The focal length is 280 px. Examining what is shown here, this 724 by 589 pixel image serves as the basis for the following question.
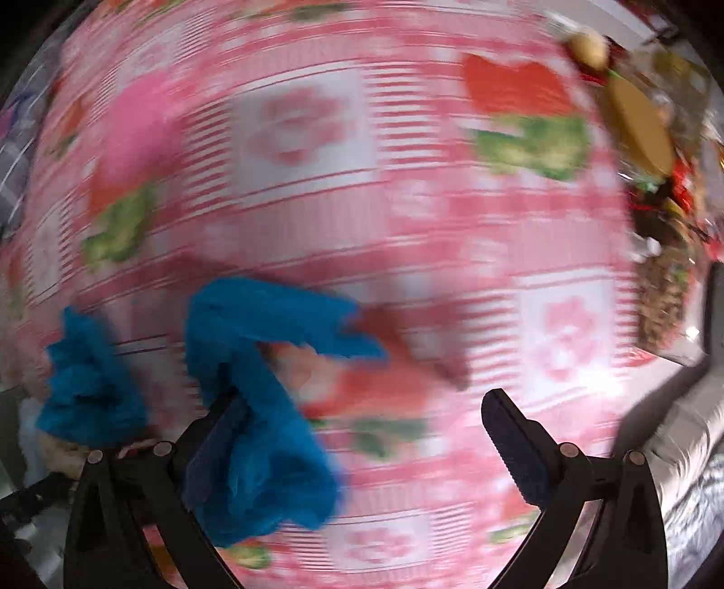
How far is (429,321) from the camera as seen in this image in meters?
0.120

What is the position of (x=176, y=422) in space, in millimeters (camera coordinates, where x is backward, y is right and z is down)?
(-126, -110, 66)

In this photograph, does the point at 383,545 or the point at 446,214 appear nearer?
the point at 446,214

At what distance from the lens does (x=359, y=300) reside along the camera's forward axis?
119 millimetres

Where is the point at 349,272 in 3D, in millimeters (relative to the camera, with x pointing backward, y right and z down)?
(-118, -7, -15)

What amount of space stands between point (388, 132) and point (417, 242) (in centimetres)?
5.4

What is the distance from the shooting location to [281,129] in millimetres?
109

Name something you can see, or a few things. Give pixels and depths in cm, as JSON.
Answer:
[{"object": "blurry blue cloth", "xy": [263, 408], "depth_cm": 10.9}]

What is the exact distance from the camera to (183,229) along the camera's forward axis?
114mm

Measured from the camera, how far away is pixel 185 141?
108mm

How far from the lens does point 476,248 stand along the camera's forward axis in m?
0.116

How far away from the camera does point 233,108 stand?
0.106m

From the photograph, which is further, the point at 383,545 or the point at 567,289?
the point at 383,545

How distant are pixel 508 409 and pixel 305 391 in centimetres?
8.7

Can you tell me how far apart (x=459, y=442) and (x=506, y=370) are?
1.75 inches

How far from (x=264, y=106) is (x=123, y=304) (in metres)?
0.134

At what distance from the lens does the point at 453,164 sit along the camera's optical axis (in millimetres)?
111
